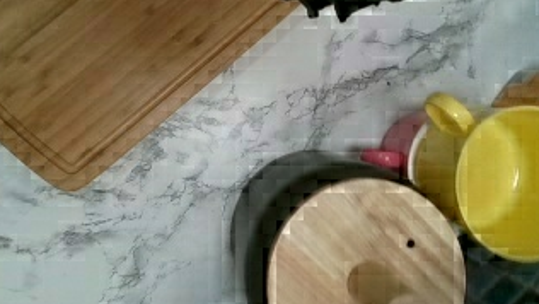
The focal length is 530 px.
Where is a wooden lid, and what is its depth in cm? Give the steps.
Location: (367, 253)
Edge pixels: (273, 247), (459, 247)
Span in pixels = 459 - 273 = 186 px
Actual span ~ 13.3 cm
Distance = focal length * actual span / span in pixels = 530 * 13.3 / 186 = 37.9 cm
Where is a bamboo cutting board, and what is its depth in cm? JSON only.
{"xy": [75, 11], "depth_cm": 48.8}
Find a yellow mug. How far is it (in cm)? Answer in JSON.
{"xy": [500, 161], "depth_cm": 43.9}
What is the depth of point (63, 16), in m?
0.487
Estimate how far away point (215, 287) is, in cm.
51.1
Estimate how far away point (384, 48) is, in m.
0.534
